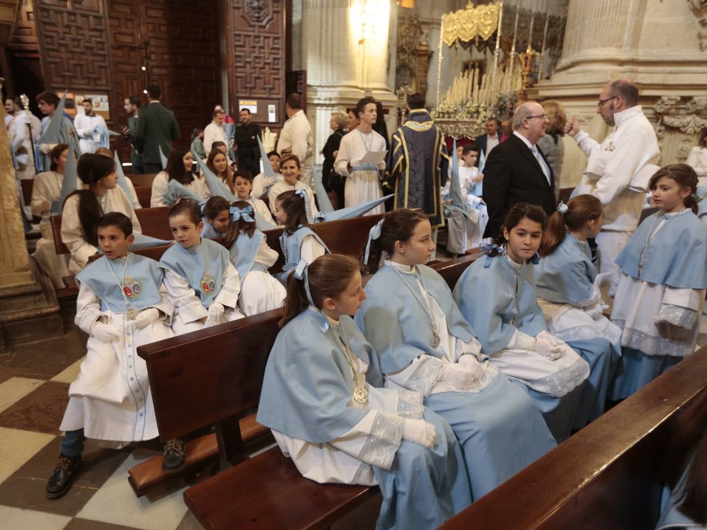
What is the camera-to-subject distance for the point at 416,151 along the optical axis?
4653 millimetres

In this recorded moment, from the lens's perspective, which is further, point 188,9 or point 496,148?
point 188,9

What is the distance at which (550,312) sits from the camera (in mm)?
2777

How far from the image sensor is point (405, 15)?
1131cm

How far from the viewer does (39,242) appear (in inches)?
159

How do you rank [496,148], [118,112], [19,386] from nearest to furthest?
[19,386], [496,148], [118,112]

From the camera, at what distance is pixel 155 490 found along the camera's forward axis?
6.95 feet

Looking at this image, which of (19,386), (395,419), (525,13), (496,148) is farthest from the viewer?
(525,13)

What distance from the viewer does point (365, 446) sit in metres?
1.58

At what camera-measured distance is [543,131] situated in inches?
133

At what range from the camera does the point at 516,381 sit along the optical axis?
222 centimetres

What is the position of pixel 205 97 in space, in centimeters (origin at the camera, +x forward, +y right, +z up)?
(1036, -325, 367)

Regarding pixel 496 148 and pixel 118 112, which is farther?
pixel 118 112

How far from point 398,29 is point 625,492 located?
11788 mm

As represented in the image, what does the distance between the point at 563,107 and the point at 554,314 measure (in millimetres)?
5047

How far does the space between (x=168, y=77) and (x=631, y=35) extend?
8398 millimetres

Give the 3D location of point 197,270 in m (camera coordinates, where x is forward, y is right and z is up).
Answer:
(2.59, -0.86, -0.03)

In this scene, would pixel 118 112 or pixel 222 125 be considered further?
pixel 118 112

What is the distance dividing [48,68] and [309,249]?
7259 millimetres

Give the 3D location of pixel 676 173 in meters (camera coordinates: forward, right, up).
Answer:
(2.73, 1.81, 0.51)

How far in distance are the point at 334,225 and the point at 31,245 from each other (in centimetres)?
385

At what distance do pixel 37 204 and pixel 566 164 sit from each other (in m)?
6.43

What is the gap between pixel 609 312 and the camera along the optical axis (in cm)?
364
